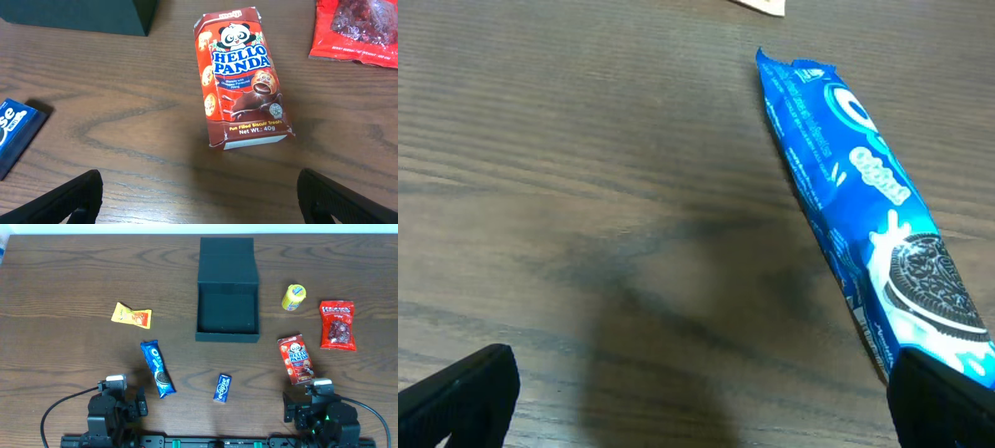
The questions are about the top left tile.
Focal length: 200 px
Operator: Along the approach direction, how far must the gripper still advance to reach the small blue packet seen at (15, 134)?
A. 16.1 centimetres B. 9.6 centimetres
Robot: B
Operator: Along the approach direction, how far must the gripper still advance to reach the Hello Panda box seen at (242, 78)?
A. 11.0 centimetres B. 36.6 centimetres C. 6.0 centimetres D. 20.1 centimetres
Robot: A
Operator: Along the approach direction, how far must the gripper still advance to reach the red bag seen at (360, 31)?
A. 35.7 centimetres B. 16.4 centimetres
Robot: B
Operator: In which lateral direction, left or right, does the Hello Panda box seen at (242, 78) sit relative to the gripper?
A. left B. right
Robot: B
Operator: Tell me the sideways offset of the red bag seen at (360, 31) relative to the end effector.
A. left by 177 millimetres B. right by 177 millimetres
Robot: B
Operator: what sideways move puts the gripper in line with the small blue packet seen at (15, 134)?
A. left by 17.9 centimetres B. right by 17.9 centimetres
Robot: A
